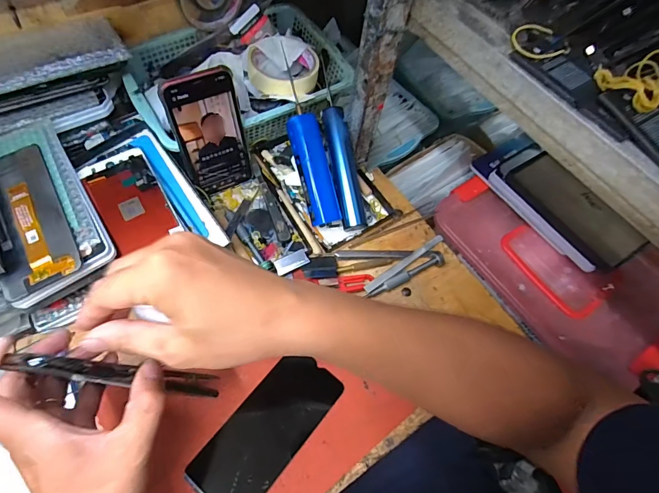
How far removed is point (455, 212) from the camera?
0.558m

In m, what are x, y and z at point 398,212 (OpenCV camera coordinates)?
(0.088, -0.045, 0.504)

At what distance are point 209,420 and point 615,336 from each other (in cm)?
47.9

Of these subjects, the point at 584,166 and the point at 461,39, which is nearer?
the point at 584,166

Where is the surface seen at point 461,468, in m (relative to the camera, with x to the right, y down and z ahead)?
(0.170, 0.287, 0.514)

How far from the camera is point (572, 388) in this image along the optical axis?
0.295 metres

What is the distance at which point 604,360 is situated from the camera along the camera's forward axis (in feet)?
1.544

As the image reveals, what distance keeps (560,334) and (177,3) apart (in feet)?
2.054

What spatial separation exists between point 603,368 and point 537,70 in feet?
1.182

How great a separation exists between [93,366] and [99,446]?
0.166 ft

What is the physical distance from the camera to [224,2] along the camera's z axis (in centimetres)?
50.1

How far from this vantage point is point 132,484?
0.816 ft

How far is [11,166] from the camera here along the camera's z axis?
0.419 meters

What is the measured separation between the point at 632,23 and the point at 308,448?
0.435 meters

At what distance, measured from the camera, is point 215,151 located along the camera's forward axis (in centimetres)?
45.3

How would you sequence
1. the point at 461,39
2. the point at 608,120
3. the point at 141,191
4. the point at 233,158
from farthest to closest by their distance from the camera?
1. the point at 233,158
2. the point at 141,191
3. the point at 461,39
4. the point at 608,120

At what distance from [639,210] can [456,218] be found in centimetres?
27.3

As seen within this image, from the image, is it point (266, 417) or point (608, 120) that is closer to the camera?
point (608, 120)

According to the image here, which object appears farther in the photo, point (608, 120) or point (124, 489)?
point (608, 120)

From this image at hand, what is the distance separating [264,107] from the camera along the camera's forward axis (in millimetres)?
526

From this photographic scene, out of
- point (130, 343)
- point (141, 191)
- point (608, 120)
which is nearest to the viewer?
point (130, 343)

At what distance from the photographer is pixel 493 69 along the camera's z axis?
1.058 ft

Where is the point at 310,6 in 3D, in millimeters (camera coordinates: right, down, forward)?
(-41, -515, 827)
